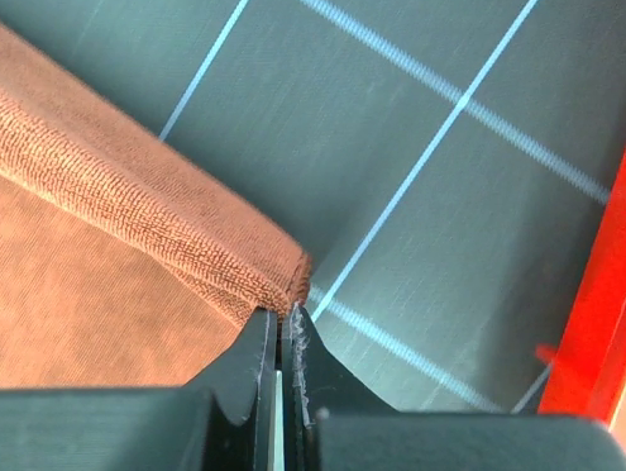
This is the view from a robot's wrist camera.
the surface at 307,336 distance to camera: 11.7cm
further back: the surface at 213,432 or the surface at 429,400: the surface at 429,400
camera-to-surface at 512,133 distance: 22.5cm
